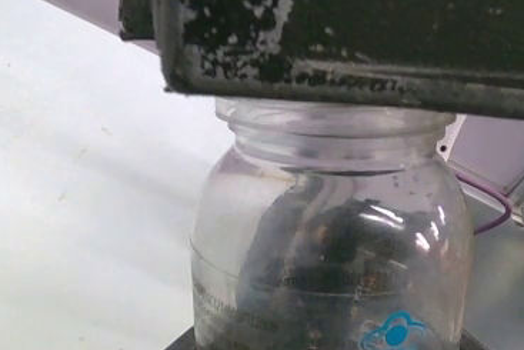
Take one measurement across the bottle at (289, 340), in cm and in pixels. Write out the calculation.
Actual span ≈ 4.8 cm
Edges: (196, 336), (457, 349)
Span in the image = √((457 - 196)² + (349 - 336)²) = 261 px
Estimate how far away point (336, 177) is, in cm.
9.0
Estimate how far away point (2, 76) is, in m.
0.554
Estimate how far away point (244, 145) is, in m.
0.097
